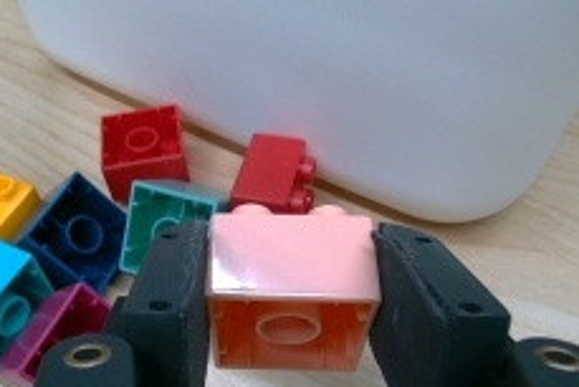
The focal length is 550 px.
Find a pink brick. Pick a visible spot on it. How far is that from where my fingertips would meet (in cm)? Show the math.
Where the fingertips would meet: at (290, 282), depth ≈ 11.2 cm
Pink brick: at (292, 292), depth ≈ 9.8 cm
Forward = object depth - fingertip depth = 9.8 - 11.2 = -1.4 cm
Right of the fingertips ≈ -0.1 cm
Down from the fingertips ≈ 0.1 cm
Distance = √(forward² + right² + down²) = √((-1.4)² + (-0.1)² + 0.1²) = 1.4 cm
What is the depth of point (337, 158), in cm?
19.3
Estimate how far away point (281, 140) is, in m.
0.192
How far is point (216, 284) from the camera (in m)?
0.099
